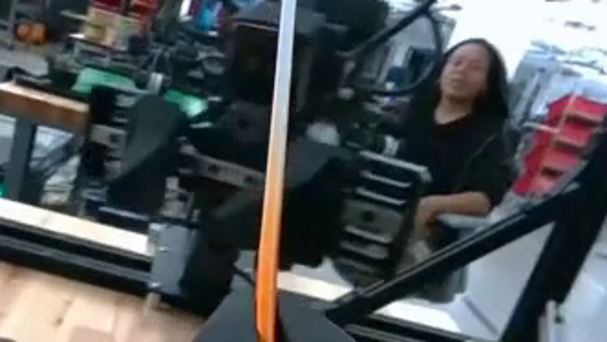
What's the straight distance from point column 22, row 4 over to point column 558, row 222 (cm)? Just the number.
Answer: 510.1
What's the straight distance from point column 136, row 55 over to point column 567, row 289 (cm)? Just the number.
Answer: 154.6
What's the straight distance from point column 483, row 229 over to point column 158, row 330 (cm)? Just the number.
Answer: 36.0
